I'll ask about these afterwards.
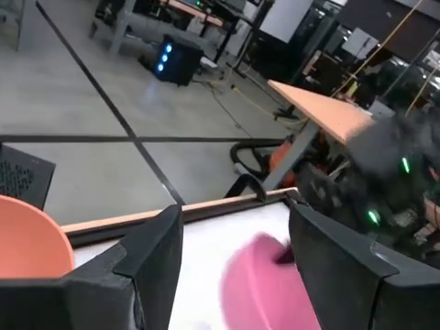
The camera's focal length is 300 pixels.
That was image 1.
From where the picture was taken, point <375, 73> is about 4.04 m away.
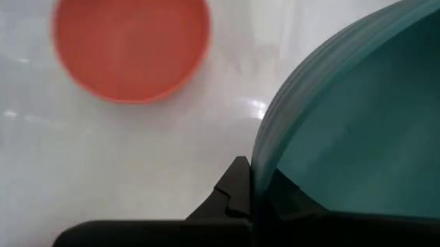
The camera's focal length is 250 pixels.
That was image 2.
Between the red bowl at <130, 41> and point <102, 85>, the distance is 0.07 m.
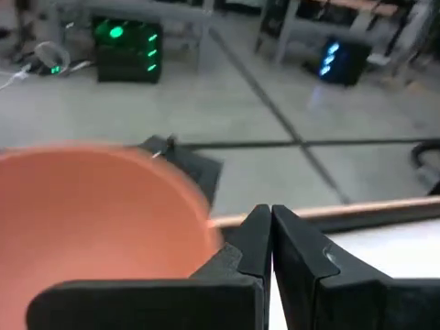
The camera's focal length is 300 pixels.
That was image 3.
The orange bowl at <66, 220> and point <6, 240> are 0.03 m apart.
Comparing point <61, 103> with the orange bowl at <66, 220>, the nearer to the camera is the orange bowl at <66, 220>.
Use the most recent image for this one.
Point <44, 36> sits 2.54 m from the camera.
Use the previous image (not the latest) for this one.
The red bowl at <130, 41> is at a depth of 0.30 m.
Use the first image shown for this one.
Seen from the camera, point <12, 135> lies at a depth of 1.69 m.
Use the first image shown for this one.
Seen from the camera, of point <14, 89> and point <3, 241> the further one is point <14, 89>.
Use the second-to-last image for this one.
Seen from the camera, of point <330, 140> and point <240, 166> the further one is point <330, 140>.
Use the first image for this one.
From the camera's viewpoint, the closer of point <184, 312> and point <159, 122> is point <184, 312>.
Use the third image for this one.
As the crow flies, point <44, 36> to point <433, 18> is 4.30 m.
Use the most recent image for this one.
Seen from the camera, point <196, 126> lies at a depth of 2.13 m.
